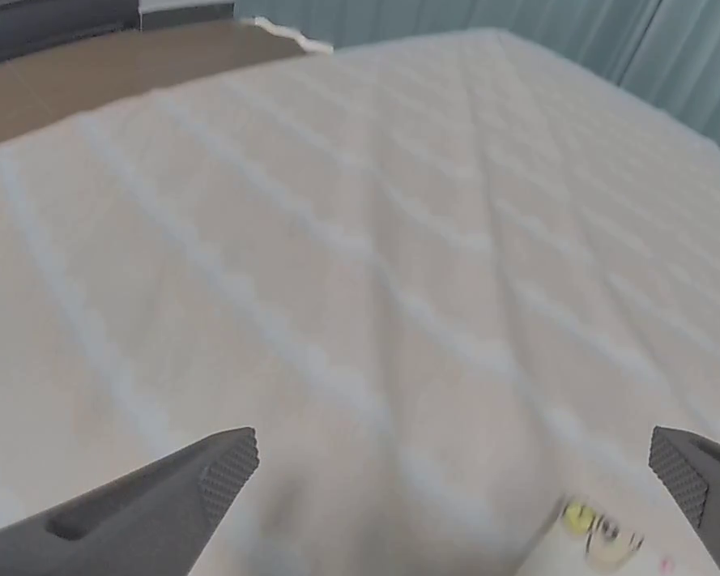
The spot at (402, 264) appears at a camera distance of 27 centimetres.
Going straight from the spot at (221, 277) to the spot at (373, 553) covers 16 centimetres.
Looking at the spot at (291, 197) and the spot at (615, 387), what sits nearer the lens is the spot at (615, 387).
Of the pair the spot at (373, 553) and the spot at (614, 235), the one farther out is the spot at (614, 235).
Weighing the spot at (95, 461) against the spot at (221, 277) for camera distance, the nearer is the spot at (95, 461).
